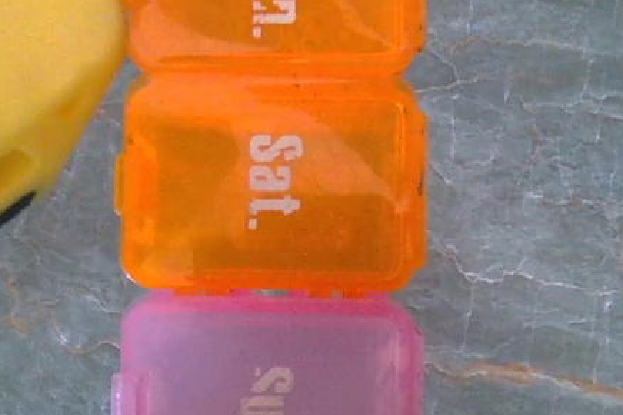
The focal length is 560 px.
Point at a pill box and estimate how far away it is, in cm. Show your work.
Position in the image: (259, 182)
Endpoints: (118, 181), (423, 188)
Size in the image = sqrt((423 - 118)^2 + (188 - 181)^2) = 305 px
Physical size ≈ 4.0 cm
Depth = focal length * physical size / size in the image = 560 * 4.0 / 305 = 7.3 cm
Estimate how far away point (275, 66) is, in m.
0.073
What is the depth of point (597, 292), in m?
0.168
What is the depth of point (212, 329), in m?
0.071
